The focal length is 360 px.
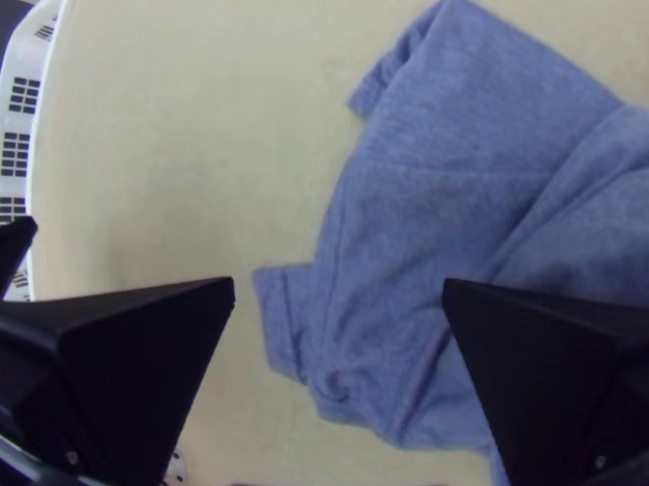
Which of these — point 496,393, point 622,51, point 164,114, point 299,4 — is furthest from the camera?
point 164,114

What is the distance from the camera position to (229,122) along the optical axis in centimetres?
21.9

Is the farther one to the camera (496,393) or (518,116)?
(518,116)

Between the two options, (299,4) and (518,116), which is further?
(299,4)

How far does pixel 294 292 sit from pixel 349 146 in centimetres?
9.0

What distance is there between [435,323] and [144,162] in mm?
243

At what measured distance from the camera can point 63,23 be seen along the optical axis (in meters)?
0.318

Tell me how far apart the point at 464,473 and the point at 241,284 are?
0.194 m

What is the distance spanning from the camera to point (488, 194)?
139 mm

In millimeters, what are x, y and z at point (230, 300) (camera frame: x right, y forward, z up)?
(-30, 109, -19)

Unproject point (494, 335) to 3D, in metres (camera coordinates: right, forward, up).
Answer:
(0.041, 0.079, -0.024)

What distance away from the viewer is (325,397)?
204mm

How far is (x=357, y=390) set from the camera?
7.53 inches

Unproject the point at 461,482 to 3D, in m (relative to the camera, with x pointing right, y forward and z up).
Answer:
(0.086, 0.185, -0.164)

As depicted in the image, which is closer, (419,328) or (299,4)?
(419,328)

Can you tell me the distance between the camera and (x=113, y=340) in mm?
57

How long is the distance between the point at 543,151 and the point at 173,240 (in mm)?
246

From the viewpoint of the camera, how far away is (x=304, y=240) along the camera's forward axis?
8.11 inches

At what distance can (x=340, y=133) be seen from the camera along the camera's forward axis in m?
0.190

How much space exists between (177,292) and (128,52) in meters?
0.298

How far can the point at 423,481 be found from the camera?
0.640 ft

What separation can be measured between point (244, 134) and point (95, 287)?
0.239 metres

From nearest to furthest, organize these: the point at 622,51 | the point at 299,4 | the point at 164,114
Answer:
the point at 622,51, the point at 299,4, the point at 164,114
